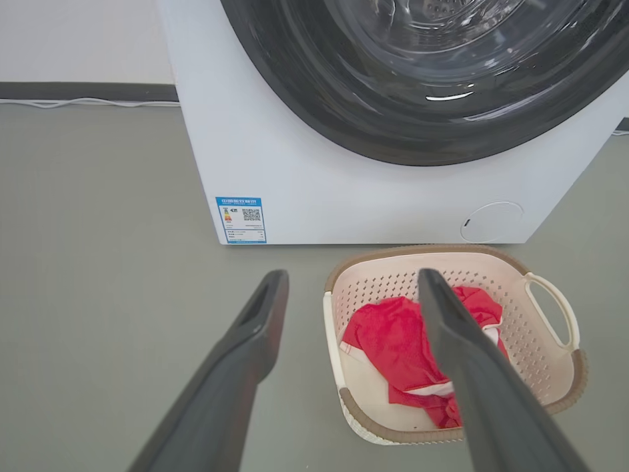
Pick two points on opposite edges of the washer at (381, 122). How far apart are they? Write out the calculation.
Actual size ~ 60.1 cm
Endpoints: (185, 122), (619, 122)
Apparent size = 619 - 185 = 434 px
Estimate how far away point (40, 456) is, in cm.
39.0
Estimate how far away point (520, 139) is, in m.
0.442
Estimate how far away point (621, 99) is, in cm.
43.3
